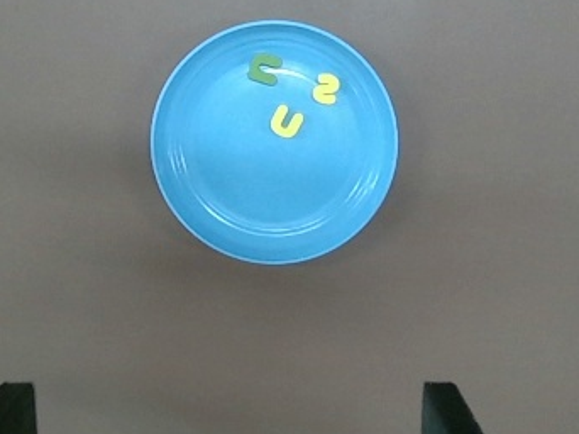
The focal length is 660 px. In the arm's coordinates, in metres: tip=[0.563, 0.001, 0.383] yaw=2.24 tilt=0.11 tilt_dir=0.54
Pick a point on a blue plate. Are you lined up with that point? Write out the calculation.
Blue plate: pixel (273, 127)
Where the gripper would land: (266, 132)
Error right in the picture ≈ 0.006 m
Error up in the picture ≈ 0.004 m
Picture right, in the arm's axes = (cos(yaw), sin(yaw)) = (cos(2.24), sin(2.24)) = (-0.620, 0.784)
Picture up, in the arm's axes = (-sin(yaw), cos(yaw)) = (-0.784, -0.620)
Move = error right · picture right + error up · picture up = 0.006 · (-0.620, 0.784) + 0.004 · (-0.784, -0.620) = (-0.007, 0.002) m
Target = tip + move = (0.563, 0.001) + (-0.007, 0.002) = (0.556, 0.003) m
Length of the move = √((-0.007)² + 0.002²) = 0.007 m
Lined up (within 0.02 m)? 0.007 < 0.02, so yes
